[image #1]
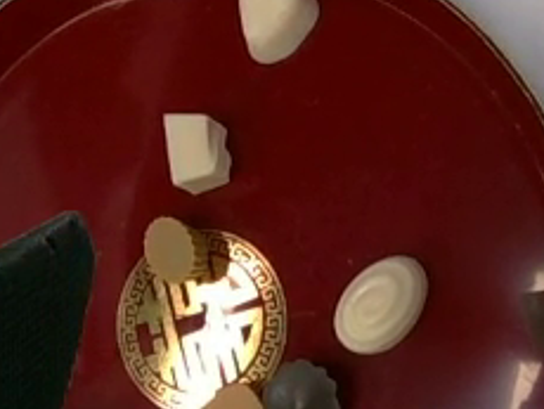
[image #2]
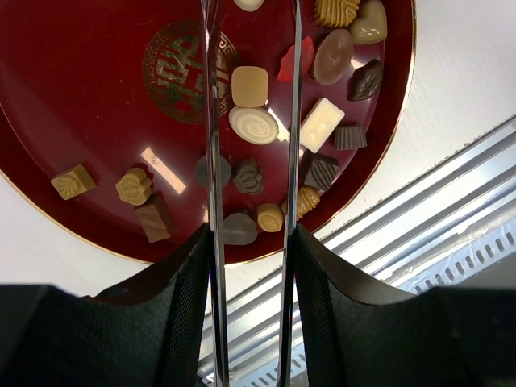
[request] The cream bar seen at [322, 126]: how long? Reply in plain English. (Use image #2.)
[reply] The length of the cream bar seen at [322, 126] is about 1.4 inches.
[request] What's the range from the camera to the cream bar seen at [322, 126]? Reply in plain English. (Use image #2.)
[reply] The depth of the cream bar seen at [322, 126] is 9.1 inches.
